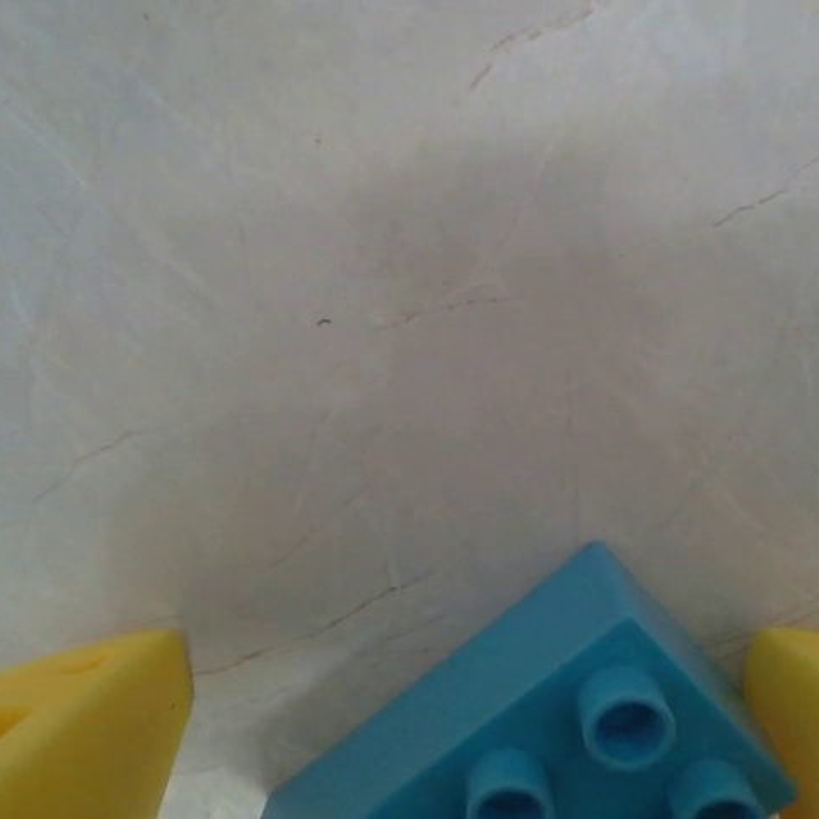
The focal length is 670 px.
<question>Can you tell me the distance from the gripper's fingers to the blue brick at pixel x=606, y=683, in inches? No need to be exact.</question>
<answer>1 inch</answer>
